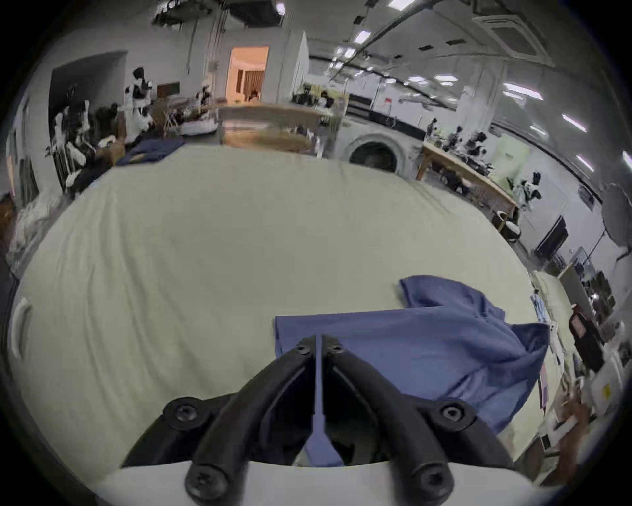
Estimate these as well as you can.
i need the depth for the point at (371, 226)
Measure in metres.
0.418 metres.
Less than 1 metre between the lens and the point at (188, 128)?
No.
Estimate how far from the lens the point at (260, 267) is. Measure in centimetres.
27.5 centimetres.
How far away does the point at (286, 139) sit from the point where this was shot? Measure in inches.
52.7 inches.
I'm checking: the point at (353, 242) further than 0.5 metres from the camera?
No.
